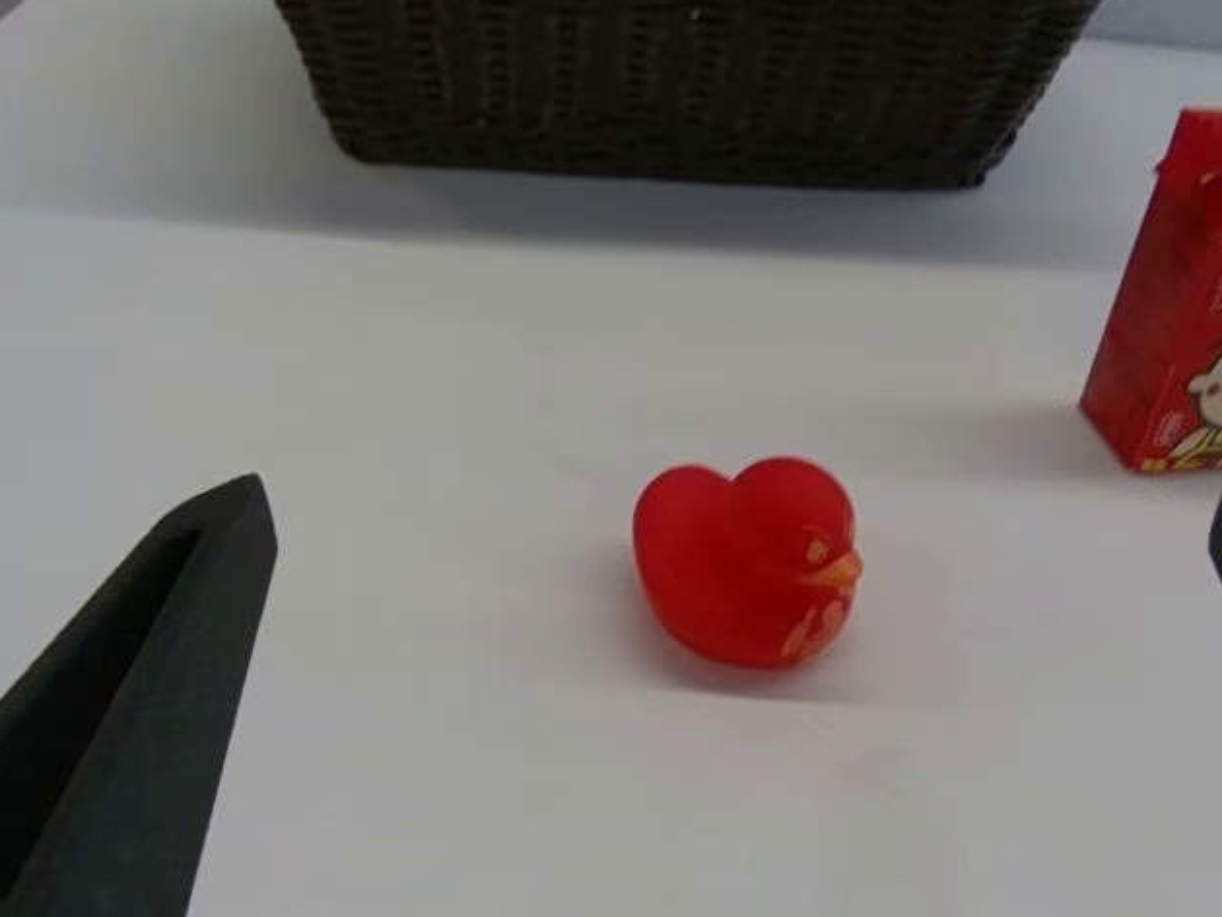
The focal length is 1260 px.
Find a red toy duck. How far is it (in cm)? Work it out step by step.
Location: (737, 541)
Edge pixels: (640, 575), (856, 557)
Apparent span = sqrt((856 - 640)**2 + (575 - 557)**2) = 217 px
Actual span ~ 4.4 cm
Depth = focal length * actual span / apparent span = 1260 * 4.4 / 217 = 25.5 cm
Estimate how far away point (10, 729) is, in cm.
8.4
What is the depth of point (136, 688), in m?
0.09
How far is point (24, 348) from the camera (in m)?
0.33
